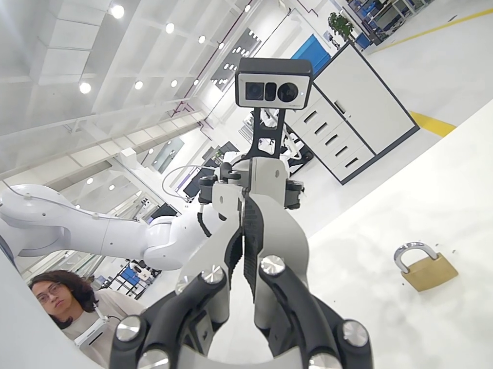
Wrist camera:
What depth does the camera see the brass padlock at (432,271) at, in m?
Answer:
That's 0.233 m.
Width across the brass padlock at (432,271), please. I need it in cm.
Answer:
Roughly 4.1 cm.
